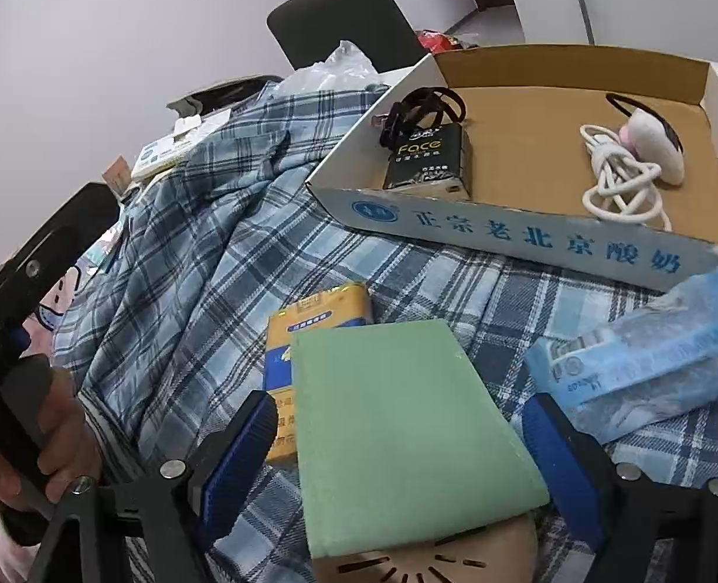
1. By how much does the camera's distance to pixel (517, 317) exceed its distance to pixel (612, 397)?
It's 5.6 cm farther away.
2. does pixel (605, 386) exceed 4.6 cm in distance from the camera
yes
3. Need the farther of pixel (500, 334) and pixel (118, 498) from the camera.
Pixel (500, 334) is deeper.
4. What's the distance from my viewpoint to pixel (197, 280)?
About 28.2 cm.
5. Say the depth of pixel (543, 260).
Maybe 14.8 cm.
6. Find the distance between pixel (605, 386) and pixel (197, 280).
roughly 28.9 cm
